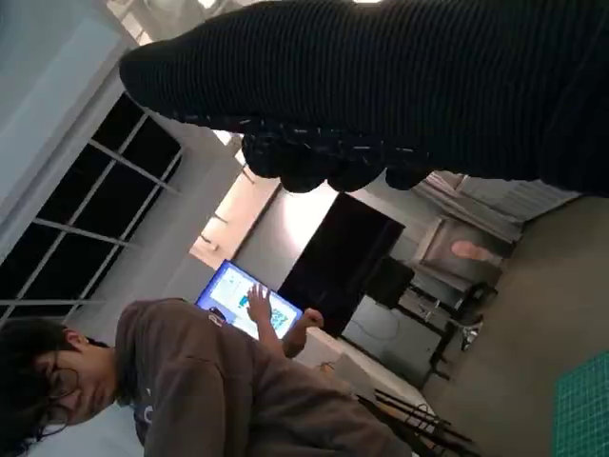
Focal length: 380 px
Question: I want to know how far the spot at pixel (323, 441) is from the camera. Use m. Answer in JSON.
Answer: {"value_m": 0.576}

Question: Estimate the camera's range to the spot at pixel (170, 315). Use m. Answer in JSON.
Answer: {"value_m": 0.652}

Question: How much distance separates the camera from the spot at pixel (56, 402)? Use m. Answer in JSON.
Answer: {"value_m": 0.559}

